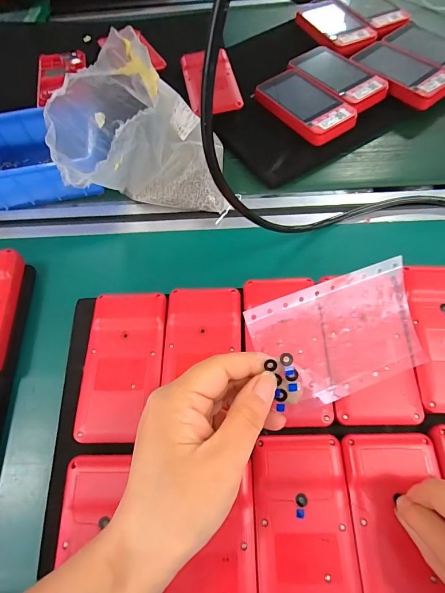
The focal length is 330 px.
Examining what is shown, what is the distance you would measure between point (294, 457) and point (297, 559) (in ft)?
0.187

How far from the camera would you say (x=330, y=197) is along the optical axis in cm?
36.0

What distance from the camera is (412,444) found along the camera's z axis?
22.8 centimetres

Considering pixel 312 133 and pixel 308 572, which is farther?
pixel 312 133

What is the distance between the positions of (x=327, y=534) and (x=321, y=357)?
11.5cm

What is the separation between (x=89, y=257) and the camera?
35.3 cm

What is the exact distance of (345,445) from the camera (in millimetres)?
231

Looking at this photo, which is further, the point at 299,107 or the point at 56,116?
the point at 299,107

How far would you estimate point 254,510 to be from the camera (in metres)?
0.220

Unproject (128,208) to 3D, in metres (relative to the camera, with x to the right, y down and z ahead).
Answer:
(-0.106, -0.099, 0.375)

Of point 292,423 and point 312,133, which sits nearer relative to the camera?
point 292,423

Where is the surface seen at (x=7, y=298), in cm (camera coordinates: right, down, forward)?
(-19.3, 0.2, 29.9)

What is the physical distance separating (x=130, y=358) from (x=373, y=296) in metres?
0.184

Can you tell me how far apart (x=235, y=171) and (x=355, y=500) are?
33.0cm

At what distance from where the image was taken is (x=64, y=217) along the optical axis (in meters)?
0.375

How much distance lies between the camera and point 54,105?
11.34 inches

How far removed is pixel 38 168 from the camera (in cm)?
34.4

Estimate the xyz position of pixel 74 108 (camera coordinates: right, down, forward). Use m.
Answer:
(-0.136, -0.173, 0.305)

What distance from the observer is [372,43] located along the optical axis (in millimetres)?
436

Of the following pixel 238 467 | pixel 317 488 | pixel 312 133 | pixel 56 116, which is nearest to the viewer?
pixel 238 467

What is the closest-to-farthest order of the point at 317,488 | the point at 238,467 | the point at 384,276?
1. the point at 238,467
2. the point at 384,276
3. the point at 317,488

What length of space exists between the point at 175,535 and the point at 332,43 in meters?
0.557

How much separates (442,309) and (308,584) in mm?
216
